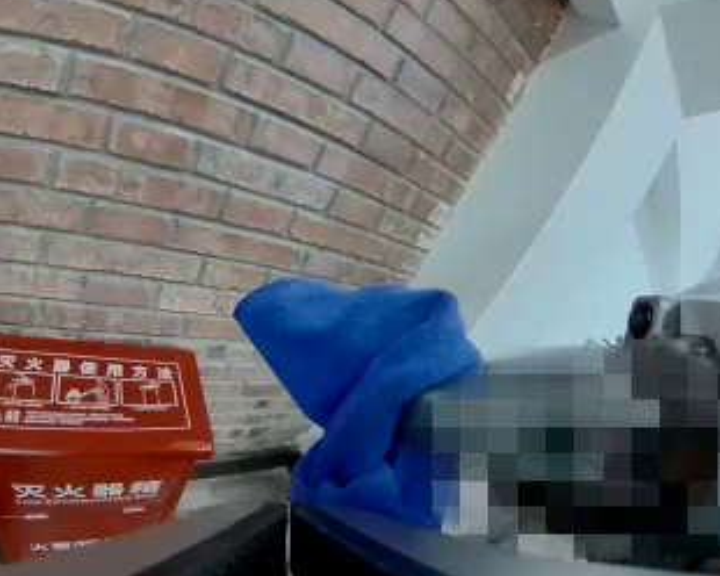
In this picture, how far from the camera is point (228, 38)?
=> 39 cm.
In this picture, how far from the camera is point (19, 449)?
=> 26 cm.
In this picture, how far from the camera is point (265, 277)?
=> 63 cm.
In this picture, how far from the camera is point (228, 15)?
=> 37 cm.
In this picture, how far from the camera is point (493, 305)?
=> 72 cm.
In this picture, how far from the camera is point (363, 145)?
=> 59 cm.
